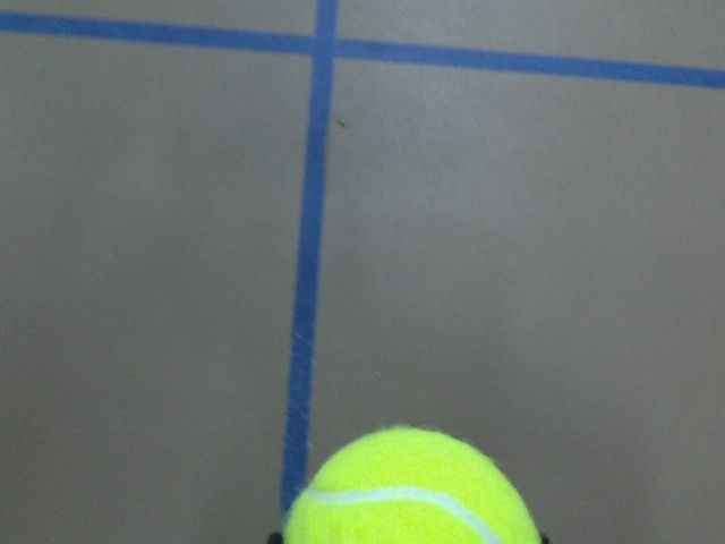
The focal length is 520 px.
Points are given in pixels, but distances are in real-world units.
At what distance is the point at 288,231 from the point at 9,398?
0.157 meters

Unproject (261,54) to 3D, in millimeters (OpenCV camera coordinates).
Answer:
(-55, -116, 283)

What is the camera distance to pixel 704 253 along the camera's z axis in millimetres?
255

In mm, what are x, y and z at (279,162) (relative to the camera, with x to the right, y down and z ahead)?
(-43, -55, 270)

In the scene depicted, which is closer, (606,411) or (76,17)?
(606,411)

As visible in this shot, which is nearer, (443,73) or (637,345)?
(637,345)

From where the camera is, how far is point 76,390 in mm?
251

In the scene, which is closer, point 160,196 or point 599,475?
point 599,475

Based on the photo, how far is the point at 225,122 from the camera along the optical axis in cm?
27.5

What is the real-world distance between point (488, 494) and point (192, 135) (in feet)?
0.750

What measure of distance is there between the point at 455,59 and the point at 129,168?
0.182 metres

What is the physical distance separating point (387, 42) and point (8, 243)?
0.224 m

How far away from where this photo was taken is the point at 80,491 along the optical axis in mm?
242

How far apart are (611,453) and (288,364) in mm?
155

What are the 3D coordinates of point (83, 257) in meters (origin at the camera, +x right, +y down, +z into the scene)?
(-0.141, -0.006, 0.264)

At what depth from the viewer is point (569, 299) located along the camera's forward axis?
0.253 metres

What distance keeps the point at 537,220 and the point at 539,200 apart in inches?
0.42

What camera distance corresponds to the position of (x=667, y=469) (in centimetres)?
23.7

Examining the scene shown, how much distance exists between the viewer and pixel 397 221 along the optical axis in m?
0.263

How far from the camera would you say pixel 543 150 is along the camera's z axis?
0.880ft

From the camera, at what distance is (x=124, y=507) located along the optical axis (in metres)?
0.240
